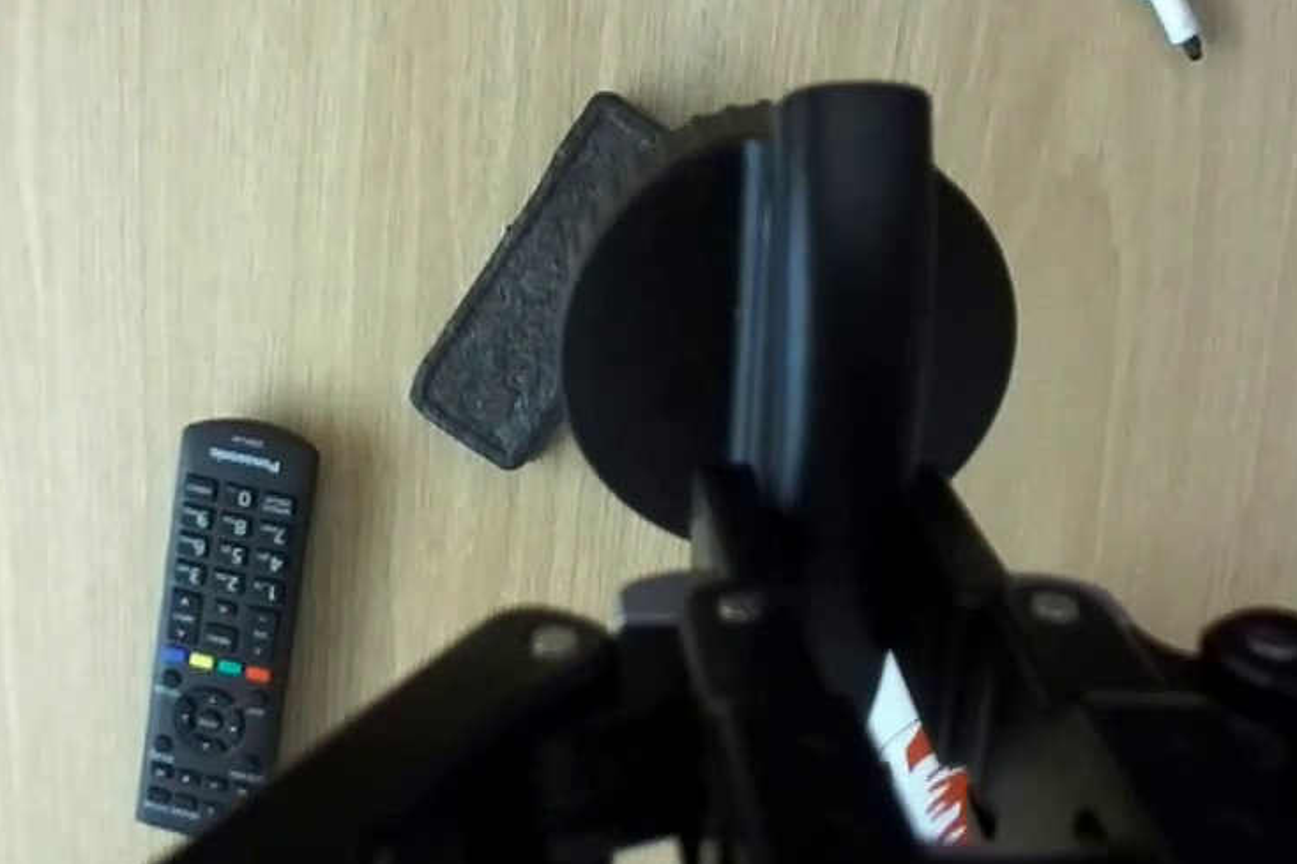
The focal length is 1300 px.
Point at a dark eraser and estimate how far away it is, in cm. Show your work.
Position in the image: (488, 387)
Opposite edges: (460, 439), (660, 125)
Size in the image = sqrt((660 - 460)^2 + (439 - 125)^2) = 372 px
Real size: about 12.2 cm
Distance = focal length * real size / size in the image = 1300 * 12.2 / 372 = 42.6 cm
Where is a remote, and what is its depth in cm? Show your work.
Position in the image: (244, 481)
Opposite edges: (162, 620), (292, 635)
Size in the image = sqrt((292 - 162)^2 + (635 - 620)^2) = 131 px
Real size: about 4.7 cm
Distance = focal length * real size / size in the image = 1300 * 4.7 / 131 = 46.6 cm
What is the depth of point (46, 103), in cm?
47.2
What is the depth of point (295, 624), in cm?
48.2
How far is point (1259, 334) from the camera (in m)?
0.418
